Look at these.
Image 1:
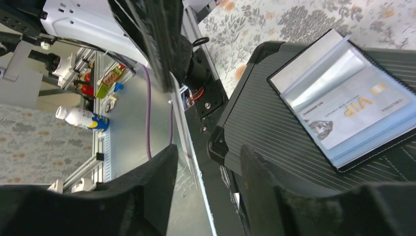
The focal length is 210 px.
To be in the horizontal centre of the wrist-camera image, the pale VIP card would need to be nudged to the left.
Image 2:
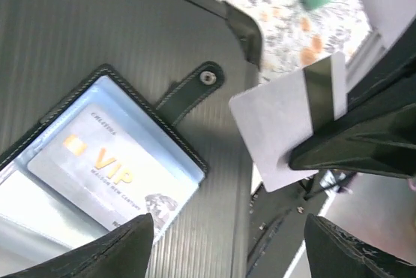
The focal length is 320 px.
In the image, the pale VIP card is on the left.
